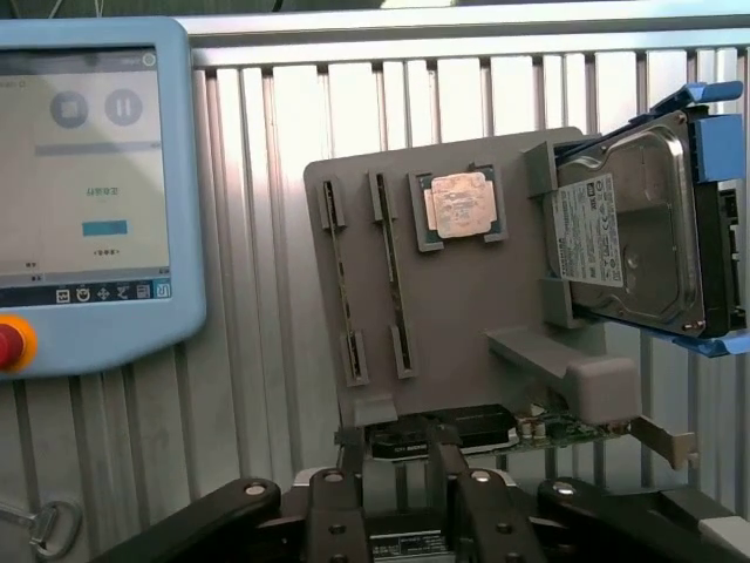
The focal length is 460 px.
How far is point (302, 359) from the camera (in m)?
0.34
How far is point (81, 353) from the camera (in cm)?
29.4
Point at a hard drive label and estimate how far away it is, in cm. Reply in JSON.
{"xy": [584, 211], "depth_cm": 27.7}
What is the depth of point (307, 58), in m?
0.33
